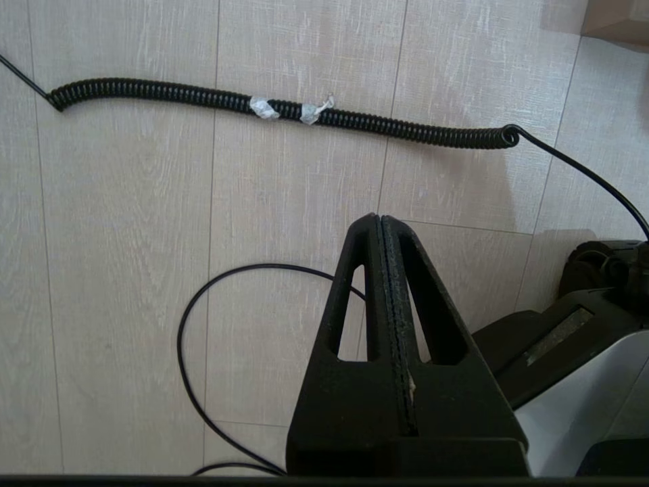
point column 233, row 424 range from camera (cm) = 62.3
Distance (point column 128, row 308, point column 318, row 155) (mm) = 318
